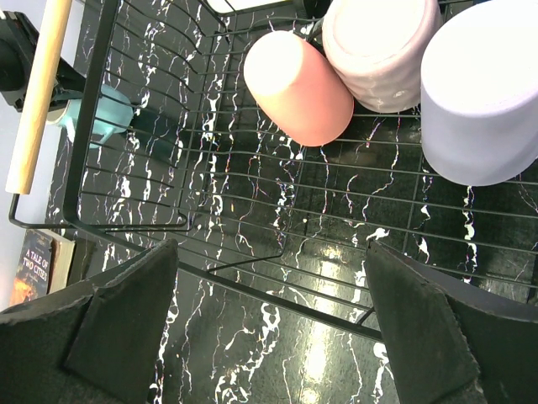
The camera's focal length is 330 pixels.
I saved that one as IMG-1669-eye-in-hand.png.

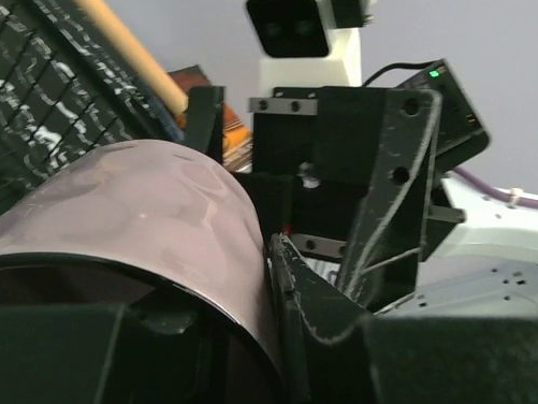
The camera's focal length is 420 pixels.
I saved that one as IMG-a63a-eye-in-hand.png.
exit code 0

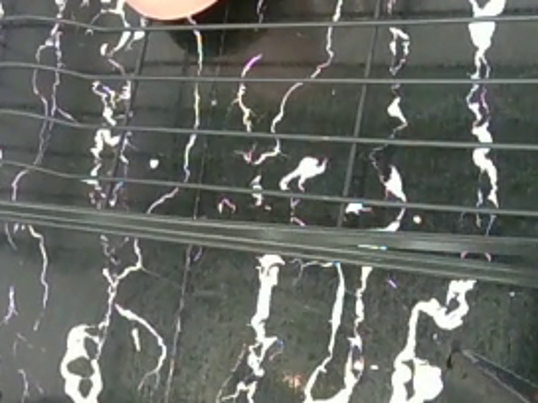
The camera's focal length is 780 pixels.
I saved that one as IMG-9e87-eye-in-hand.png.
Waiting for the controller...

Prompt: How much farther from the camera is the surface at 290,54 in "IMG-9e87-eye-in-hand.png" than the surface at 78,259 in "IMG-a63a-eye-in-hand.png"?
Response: 0.304 m

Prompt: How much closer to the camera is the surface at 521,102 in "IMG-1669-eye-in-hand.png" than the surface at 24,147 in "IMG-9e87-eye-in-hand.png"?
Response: 0.275 m

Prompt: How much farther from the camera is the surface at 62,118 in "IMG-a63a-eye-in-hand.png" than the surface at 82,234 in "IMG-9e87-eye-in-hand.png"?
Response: 0.112 m

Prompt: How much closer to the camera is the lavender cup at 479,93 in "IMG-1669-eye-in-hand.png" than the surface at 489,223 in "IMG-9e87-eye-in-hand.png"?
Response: 0.165 m

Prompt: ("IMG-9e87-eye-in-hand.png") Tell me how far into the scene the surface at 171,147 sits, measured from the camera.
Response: ~0.391 m

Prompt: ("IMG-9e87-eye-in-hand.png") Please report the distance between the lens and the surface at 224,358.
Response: ~0.354 m

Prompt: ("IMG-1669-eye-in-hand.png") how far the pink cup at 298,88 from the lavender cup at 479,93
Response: ~0.127 m

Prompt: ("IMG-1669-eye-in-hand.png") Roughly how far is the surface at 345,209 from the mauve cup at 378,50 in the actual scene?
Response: ~0.160 m

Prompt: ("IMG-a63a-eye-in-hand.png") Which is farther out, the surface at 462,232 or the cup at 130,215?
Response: the surface at 462,232

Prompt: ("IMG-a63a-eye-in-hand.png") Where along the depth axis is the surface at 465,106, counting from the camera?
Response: ~0.256 m

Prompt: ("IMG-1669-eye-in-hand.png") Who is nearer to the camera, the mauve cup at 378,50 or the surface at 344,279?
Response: the mauve cup at 378,50

